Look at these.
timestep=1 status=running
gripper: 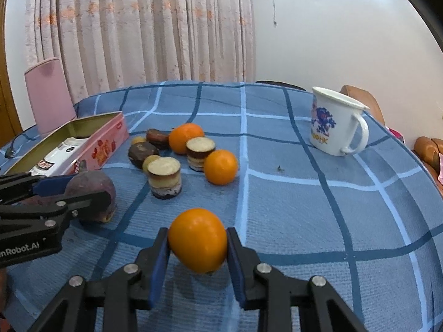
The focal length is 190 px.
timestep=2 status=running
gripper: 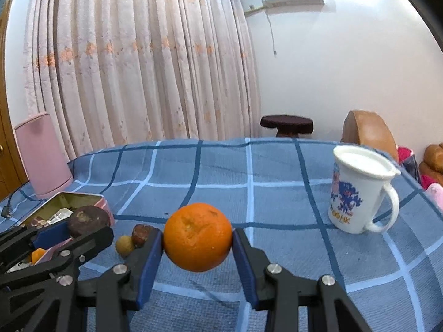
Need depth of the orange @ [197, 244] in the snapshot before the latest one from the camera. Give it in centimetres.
9.6cm
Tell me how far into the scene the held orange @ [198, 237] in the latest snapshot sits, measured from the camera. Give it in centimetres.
10.4cm
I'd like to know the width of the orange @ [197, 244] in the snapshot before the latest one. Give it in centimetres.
3.3cm
